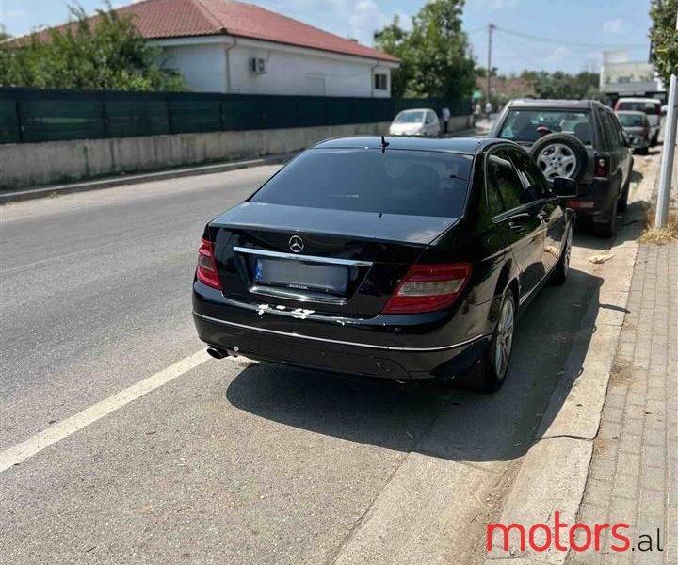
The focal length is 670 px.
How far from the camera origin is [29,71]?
21.8m

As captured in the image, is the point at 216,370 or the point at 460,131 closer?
the point at 216,370

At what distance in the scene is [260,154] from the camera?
24.7m

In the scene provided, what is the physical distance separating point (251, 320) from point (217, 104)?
19.8 m

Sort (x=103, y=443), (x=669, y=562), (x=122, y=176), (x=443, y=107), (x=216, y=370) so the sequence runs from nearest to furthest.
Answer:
1. (x=669, y=562)
2. (x=103, y=443)
3. (x=216, y=370)
4. (x=122, y=176)
5. (x=443, y=107)

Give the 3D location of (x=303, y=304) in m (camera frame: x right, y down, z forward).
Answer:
(-0.19, 0.12, 3.68)

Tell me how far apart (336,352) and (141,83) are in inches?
854

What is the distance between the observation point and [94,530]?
2.94m

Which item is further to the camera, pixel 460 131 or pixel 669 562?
pixel 460 131

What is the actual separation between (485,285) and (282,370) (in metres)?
1.59

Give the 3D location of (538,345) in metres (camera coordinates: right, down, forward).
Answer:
(1.55, 0.49, 5.23)

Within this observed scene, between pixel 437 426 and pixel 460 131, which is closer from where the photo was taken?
pixel 437 426

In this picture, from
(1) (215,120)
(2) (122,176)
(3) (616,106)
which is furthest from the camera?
(3) (616,106)

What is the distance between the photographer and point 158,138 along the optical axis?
1973cm

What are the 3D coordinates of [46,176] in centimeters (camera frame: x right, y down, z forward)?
(-705, -255, 1622)

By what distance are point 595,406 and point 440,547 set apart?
164 cm

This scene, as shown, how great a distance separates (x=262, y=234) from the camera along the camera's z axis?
3.80 meters

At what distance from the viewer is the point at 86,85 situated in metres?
22.3

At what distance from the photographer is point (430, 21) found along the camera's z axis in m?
46.1

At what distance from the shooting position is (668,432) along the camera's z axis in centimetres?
363

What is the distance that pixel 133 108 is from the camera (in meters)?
18.9

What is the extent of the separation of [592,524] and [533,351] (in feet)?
7.54

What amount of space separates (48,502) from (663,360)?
12.9ft
